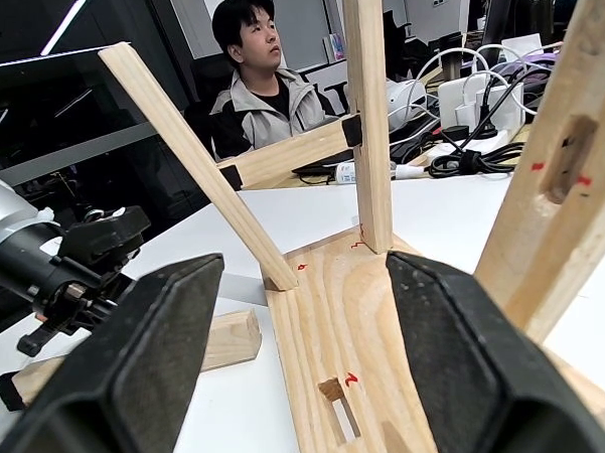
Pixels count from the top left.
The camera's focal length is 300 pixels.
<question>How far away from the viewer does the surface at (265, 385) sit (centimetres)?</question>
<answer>Around 21.5 centimetres</answer>
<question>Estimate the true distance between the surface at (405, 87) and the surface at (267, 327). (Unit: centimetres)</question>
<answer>Around 56.0 centimetres</answer>
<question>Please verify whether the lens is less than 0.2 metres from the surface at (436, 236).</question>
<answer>Nope</answer>
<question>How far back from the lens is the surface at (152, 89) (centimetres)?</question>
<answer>Around 20.9 centimetres</answer>
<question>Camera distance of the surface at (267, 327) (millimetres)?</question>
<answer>Around 268 millimetres</answer>
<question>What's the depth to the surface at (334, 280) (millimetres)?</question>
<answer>Around 256 millimetres</answer>
